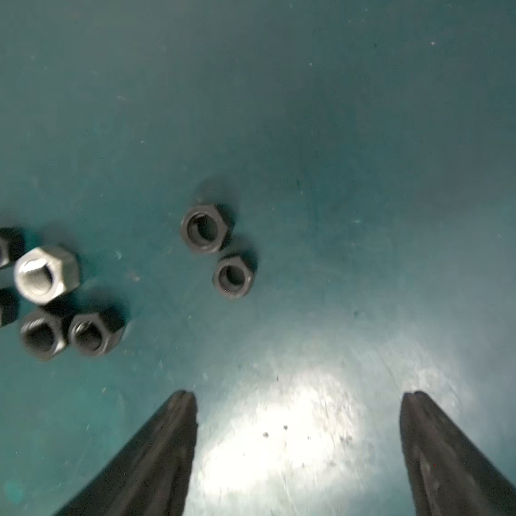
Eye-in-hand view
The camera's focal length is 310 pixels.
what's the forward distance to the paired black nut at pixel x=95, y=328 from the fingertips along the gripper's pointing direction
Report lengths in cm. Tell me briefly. 6.1 cm forward.
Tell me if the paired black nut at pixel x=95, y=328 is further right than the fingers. No
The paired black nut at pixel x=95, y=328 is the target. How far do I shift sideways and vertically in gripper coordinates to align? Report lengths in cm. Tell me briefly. Move the gripper 10.1 cm left and 2.4 cm down.
